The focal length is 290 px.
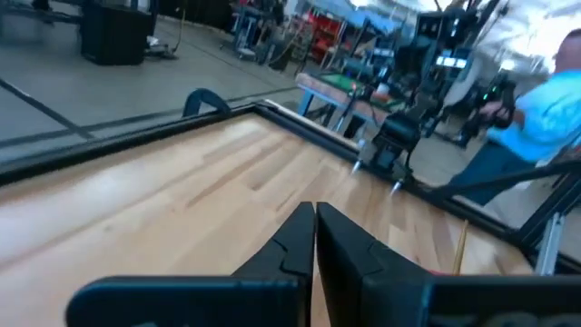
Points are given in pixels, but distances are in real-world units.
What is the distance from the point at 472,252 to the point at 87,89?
121.55 inches

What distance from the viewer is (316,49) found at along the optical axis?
15.075 ft

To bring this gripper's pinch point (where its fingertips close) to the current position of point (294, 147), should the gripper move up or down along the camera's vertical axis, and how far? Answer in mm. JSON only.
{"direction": "up", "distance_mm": 64}

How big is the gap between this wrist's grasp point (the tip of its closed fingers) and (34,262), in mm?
275

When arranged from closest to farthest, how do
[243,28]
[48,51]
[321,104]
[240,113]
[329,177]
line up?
[329,177]
[240,113]
[321,104]
[48,51]
[243,28]

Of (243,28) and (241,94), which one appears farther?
(243,28)

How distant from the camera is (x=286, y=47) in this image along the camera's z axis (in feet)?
15.828

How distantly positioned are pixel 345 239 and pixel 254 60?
18.304 feet

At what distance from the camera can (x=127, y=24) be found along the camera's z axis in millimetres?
3251

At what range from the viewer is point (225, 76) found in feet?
15.629

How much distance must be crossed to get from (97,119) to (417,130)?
93.46 inches

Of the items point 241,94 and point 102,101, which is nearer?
point 102,101

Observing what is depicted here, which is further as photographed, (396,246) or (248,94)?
(248,94)

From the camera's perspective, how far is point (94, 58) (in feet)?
10.407

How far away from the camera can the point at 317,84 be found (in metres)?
1.941

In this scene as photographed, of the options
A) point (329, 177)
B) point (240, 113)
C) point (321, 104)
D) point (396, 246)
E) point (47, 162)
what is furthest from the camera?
point (321, 104)

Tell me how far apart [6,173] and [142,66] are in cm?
394.4

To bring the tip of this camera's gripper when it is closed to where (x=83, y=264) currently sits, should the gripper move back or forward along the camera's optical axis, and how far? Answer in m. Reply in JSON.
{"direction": "forward", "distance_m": 0.151}

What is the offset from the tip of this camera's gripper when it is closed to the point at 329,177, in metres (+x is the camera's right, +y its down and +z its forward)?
(0.068, 0.005, 0.525)

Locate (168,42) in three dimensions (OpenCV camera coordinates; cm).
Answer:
(-198.3, -197.4, 464.5)

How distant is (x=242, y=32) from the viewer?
5.184 m

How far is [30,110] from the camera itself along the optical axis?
2004 mm

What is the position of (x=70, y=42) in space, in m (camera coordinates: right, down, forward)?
(-2.638, -1.470, 3.444)

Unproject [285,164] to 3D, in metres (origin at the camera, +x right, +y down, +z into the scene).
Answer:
(-0.015, -0.003, 0.605)

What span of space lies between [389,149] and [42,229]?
0.662 meters

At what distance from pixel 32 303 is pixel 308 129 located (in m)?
0.680

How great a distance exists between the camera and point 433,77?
0.550m
